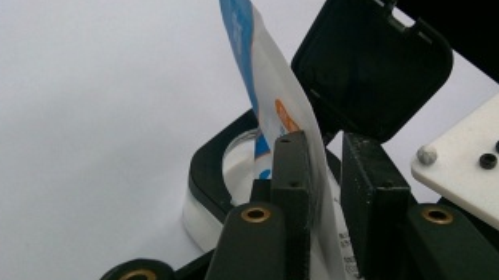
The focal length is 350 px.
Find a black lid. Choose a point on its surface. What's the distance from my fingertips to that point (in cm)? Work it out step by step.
Where the fingertips would meet: at (320, 163), depth ~ 11.2 cm
Black lid: at (370, 64), depth ~ 18.3 cm
Forward = object depth - fingertip depth = 18.3 - 11.2 = 7.1 cm
Right of the fingertips ~ 3.3 cm
Down from the fingertips ~ -5.1 cm
Total distance = sqrt(forward**2 + right**2 + down**2) = sqrt(7.1**2 + 3.3**2 + (-5.1)**2) = 9.3 cm
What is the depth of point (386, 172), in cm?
8.5
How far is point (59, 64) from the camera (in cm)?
27.1
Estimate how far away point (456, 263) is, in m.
0.060
